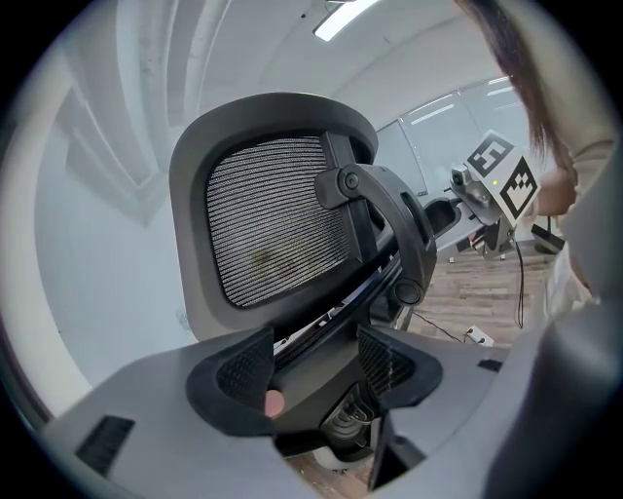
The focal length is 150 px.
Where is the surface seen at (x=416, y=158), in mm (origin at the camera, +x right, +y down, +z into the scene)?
(1605, -1424, 1779)

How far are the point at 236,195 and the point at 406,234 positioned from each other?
0.116 meters

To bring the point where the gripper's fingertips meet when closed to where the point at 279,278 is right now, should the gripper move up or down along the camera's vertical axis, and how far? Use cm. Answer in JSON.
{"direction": "up", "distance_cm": 3.4}

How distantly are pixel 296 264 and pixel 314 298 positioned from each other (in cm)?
2.9

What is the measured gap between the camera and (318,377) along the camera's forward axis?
0.273 feet

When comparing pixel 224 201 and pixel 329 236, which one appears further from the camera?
pixel 329 236

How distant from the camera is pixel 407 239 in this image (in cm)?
8.8

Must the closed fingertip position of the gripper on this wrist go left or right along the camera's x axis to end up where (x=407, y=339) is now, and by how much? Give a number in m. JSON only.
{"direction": "right", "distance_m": 0.038}

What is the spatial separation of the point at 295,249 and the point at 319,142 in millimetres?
93

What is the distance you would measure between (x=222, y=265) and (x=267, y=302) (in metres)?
0.038

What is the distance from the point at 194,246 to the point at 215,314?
0.045 metres

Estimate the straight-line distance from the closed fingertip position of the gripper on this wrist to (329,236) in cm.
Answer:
6.5

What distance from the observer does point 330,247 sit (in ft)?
0.380

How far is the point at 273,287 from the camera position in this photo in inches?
3.83

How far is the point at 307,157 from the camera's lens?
0.342 feet

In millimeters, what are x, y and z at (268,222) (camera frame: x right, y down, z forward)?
(-30, -19, 96)

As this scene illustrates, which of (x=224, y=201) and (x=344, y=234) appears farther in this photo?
(x=344, y=234)

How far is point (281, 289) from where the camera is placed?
3.91 inches

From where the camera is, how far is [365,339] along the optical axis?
7.8 centimetres

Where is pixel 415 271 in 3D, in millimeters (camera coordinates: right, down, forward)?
(75, 16, 95)

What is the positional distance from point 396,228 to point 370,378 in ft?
0.328

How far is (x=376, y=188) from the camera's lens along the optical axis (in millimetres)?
91

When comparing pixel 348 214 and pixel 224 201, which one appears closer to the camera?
pixel 224 201

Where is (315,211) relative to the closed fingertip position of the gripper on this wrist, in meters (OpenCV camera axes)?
(-0.005, -0.083, 0.001)

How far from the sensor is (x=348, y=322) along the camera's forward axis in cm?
9.4
